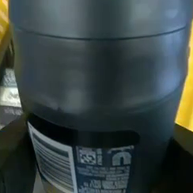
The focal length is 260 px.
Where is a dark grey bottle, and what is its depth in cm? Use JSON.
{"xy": [99, 32], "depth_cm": 5.1}
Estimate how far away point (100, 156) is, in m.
0.065
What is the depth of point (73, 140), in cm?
6.4
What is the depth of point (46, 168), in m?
0.079
